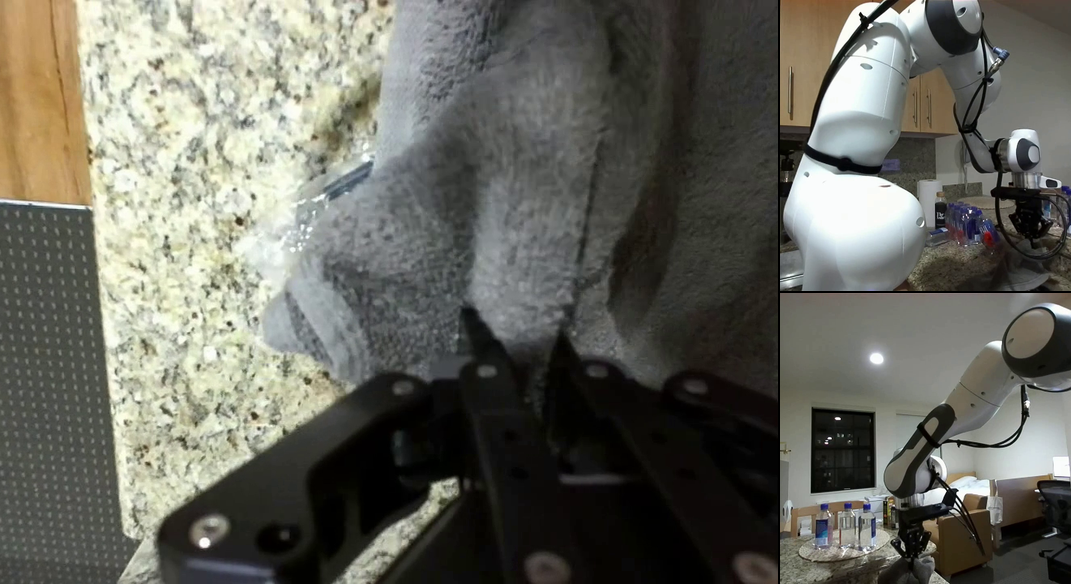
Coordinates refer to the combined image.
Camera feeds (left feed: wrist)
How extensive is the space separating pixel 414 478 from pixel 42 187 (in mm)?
1306

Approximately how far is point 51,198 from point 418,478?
1300 millimetres

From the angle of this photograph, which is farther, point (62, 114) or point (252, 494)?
point (62, 114)

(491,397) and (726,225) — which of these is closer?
(491,397)

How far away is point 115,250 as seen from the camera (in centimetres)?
33.5

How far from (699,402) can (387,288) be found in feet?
0.257

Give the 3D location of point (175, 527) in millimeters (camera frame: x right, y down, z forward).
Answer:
(-30, 33, 84)

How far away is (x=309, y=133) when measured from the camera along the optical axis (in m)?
0.308

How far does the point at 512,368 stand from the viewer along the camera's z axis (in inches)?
5.24

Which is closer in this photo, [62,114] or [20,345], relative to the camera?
[62,114]

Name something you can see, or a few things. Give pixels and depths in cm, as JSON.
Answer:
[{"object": "grey towel", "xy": [531, 162], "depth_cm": 14.4}]

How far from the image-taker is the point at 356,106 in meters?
0.302

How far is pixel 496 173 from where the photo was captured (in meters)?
0.148

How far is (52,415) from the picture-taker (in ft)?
4.492

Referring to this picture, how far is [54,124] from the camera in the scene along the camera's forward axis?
1159 mm

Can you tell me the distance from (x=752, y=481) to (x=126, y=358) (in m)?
0.334

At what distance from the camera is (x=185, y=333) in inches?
13.78

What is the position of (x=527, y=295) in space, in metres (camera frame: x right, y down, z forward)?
(0.034, 0.001, 0.146)
